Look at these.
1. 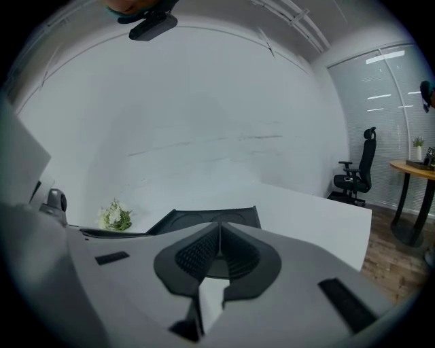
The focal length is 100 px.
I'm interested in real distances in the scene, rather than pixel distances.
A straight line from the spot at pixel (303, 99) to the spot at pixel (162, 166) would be 1471 mm long.
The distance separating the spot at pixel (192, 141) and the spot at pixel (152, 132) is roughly 197 mm.
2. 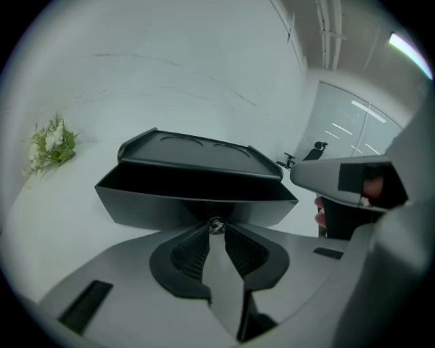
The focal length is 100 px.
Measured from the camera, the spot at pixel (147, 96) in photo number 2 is 269 mm away.
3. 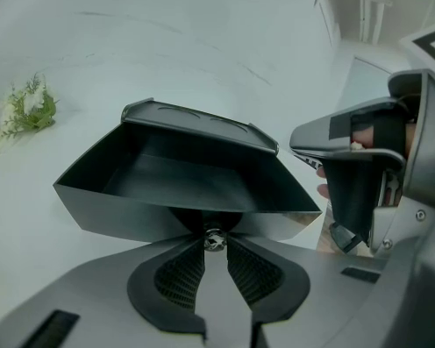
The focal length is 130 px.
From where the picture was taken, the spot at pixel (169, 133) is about 164 mm away.
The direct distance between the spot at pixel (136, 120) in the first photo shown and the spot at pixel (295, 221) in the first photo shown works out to 729 mm.
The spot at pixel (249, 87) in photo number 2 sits 546 mm from the camera.
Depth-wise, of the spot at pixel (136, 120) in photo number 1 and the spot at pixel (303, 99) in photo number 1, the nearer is the spot at pixel (136, 120) in photo number 1.
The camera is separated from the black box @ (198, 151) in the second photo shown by 150 mm.
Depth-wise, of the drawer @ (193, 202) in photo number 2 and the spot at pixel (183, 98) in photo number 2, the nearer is the drawer @ (193, 202) in photo number 2.
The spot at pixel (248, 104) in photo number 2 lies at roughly 627 mm from the camera.
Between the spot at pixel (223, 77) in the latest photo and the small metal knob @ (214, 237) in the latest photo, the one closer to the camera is the small metal knob @ (214, 237) in the latest photo.
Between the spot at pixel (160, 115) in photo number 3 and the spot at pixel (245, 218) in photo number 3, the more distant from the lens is the spot at pixel (160, 115) in photo number 3.
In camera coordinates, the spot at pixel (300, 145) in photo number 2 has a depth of 1773 mm.
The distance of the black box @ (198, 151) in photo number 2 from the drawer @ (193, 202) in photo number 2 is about 82 mm.
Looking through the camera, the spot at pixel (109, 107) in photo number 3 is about 318 mm away.
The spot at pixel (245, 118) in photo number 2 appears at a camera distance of 690 mm.
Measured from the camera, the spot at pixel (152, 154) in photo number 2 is 119 mm away.
